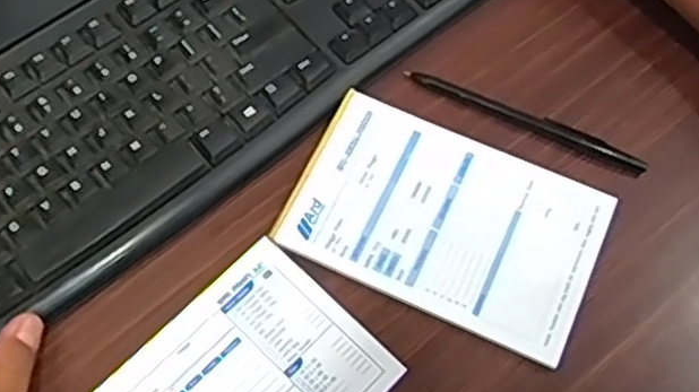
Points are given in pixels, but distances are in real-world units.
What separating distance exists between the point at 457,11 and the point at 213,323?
246 millimetres

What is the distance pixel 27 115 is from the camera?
0.459 meters

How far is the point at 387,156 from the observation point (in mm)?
462

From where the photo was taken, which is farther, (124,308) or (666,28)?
(666,28)

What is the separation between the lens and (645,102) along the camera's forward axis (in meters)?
0.488

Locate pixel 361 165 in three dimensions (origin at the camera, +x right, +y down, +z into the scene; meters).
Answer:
(0.007, -0.018, 0.459)

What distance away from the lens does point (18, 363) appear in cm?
39.3

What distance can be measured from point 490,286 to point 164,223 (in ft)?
0.597

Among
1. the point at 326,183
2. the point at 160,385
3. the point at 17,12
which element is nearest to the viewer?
the point at 160,385

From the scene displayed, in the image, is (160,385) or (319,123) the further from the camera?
(319,123)

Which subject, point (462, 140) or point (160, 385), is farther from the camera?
point (462, 140)

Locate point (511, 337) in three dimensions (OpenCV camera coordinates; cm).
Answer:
(8.5, 7.4, 41.6)

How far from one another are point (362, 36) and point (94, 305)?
22.0cm

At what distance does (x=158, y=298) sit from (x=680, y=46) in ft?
1.162

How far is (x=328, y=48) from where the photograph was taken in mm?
482

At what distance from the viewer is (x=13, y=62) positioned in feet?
1.550

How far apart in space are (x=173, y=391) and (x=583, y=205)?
0.802 feet

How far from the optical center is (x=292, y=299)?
0.430m

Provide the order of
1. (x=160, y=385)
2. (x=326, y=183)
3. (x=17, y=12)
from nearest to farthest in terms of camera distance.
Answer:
(x=160, y=385) < (x=326, y=183) < (x=17, y=12)

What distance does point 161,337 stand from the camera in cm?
42.6

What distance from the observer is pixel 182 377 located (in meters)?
0.413

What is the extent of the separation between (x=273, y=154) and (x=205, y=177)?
0.133 feet

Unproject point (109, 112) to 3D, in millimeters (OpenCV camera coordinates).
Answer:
(-137, -48, 459)
